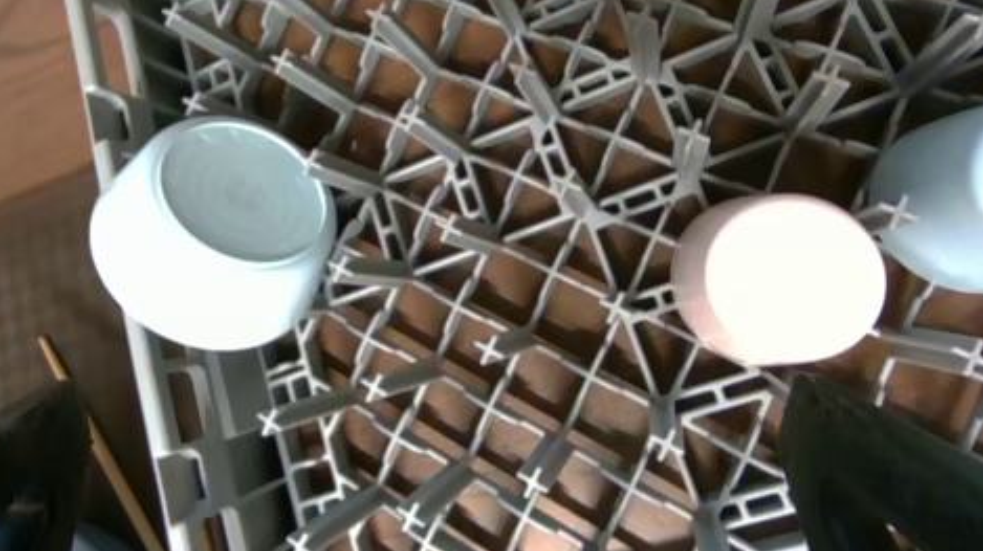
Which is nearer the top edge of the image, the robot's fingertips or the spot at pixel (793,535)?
The robot's fingertips.
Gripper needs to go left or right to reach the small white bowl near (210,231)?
Left.
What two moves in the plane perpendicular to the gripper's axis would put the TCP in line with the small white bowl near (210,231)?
Left 10.0 cm / down 6.8 cm.
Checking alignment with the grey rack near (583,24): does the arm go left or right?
Right.
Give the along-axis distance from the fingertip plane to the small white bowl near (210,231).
18.7 cm.
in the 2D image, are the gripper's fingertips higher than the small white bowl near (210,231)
No.
